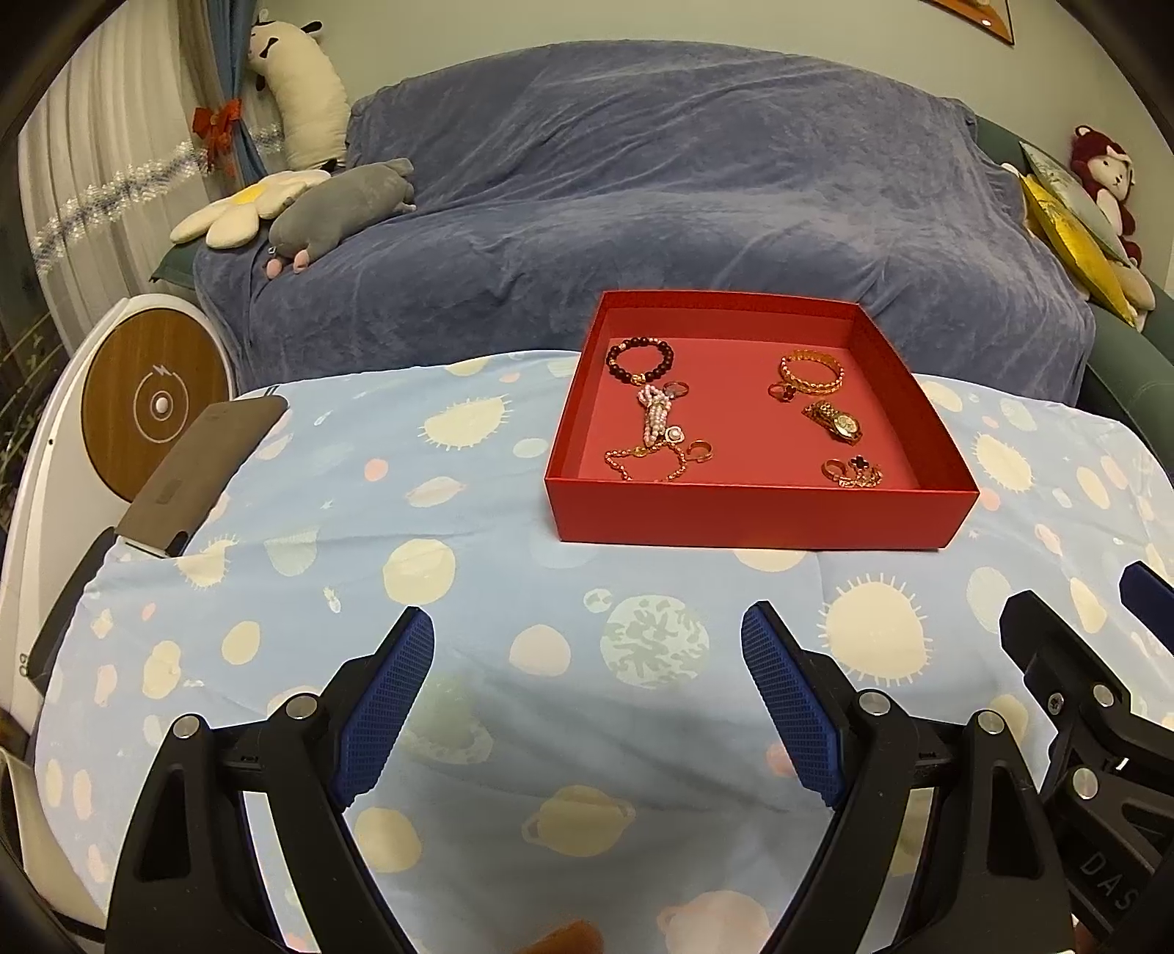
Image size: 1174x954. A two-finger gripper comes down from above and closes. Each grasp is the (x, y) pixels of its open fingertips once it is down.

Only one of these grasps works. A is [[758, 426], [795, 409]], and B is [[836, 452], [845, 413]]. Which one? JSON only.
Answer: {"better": "B", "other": "misses"}

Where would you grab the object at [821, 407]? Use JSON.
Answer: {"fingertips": [[812, 400], [853, 456]]}

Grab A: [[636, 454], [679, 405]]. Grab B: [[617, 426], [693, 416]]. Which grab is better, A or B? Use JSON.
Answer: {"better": "B", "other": "slips"}

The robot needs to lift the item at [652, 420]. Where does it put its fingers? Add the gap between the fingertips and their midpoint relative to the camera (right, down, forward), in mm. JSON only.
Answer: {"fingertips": [[614, 420], [698, 419]], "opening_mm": 59, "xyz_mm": [47, -52, 314]}

